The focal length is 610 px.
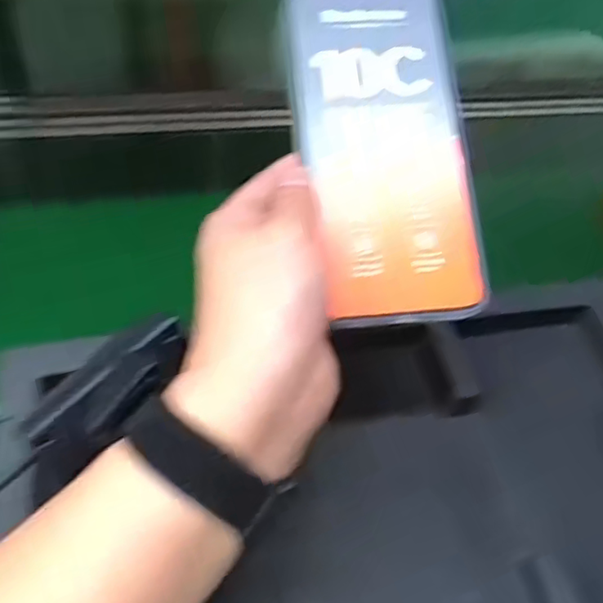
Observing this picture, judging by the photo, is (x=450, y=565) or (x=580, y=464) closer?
(x=450, y=565)

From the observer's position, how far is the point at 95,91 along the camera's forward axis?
1321 millimetres

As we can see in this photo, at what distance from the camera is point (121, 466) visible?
19.8 cm

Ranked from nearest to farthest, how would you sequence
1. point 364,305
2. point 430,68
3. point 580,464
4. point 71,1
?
point 364,305
point 430,68
point 580,464
point 71,1

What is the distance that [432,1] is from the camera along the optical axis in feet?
1.015

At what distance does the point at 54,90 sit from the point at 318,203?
1.205 m

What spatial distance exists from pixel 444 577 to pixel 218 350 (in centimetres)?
17.7

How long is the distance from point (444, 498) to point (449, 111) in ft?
0.657

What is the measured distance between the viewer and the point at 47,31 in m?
1.209

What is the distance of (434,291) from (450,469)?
0.374 feet

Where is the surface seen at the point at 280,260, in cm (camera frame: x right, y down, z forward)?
(-0.8, -1.5, 22.2)

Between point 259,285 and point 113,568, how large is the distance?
102mm

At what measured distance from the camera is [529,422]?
362 mm

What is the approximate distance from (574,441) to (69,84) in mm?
1250

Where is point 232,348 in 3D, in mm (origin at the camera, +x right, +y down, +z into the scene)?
(-24, 16, 210)

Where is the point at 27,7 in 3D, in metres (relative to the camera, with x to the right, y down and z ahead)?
(-0.536, -0.574, 1.172)

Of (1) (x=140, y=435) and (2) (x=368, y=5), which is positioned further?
(2) (x=368, y=5)

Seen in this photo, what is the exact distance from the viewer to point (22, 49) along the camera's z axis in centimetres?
121.4

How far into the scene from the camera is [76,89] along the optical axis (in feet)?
4.226

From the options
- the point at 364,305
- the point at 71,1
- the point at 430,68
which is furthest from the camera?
the point at 71,1

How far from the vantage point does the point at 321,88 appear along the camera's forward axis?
0.293 m

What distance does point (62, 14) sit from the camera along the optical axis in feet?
3.919

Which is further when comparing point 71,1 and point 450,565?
point 71,1
